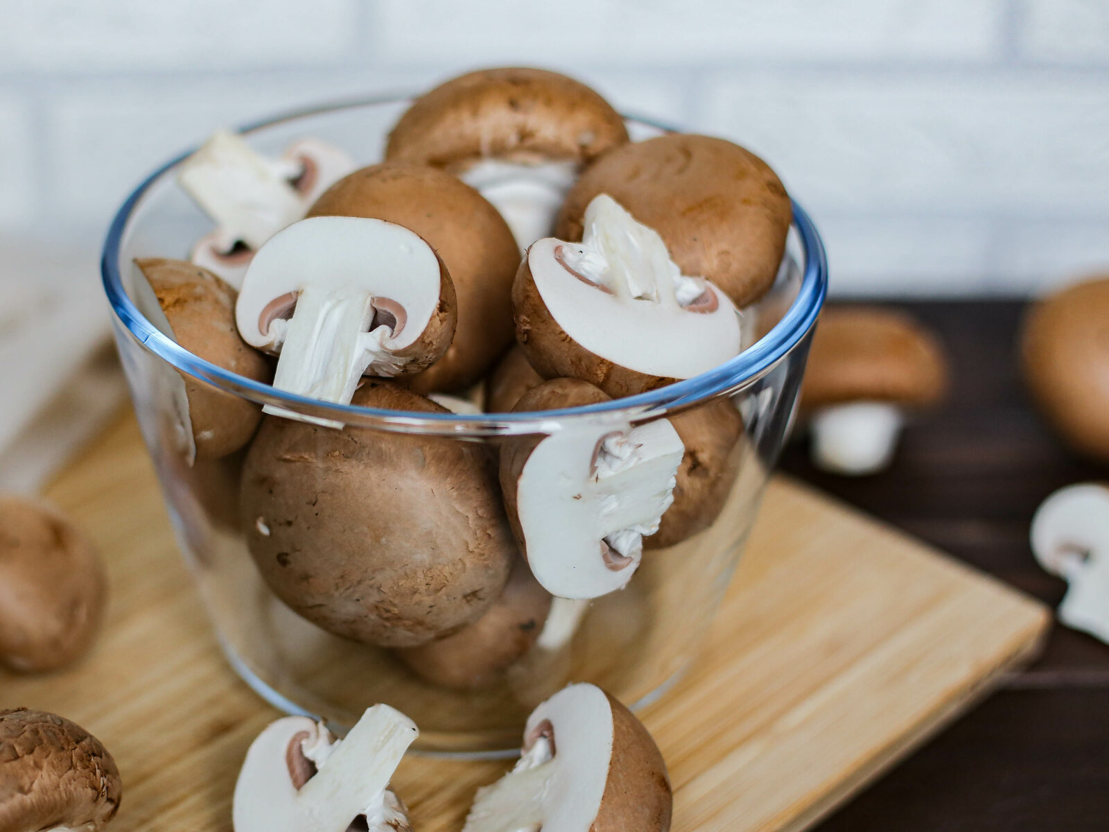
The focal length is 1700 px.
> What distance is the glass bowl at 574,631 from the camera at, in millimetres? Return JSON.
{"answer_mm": 353}
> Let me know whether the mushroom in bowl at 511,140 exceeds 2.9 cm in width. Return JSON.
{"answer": true}
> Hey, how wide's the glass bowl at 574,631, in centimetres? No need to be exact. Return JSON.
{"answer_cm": 14}
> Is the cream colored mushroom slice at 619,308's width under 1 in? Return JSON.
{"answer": false}
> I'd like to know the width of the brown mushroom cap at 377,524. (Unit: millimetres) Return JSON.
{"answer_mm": 53}
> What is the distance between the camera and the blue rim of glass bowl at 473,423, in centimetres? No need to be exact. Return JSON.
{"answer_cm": 30}
